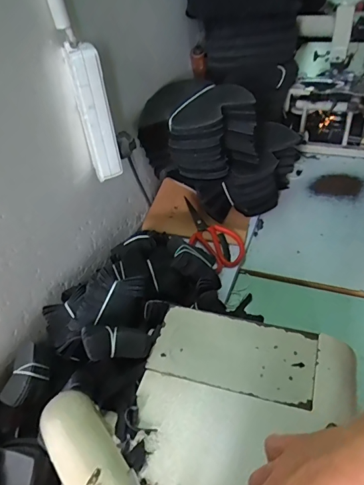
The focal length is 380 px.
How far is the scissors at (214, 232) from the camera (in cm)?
74.2
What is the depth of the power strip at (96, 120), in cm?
51.9
